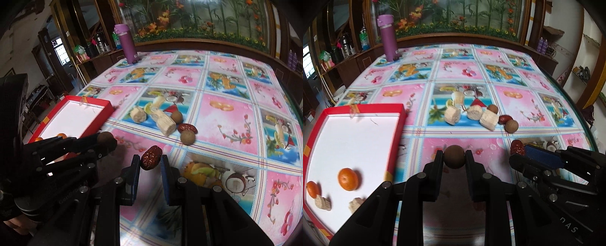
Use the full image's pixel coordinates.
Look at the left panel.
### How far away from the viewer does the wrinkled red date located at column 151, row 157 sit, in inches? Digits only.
4

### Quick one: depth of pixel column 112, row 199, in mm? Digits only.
58

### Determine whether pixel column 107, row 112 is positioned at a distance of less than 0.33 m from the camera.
yes

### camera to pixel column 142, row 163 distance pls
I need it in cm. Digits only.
11

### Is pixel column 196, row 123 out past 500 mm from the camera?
no

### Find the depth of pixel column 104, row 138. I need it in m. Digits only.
0.15

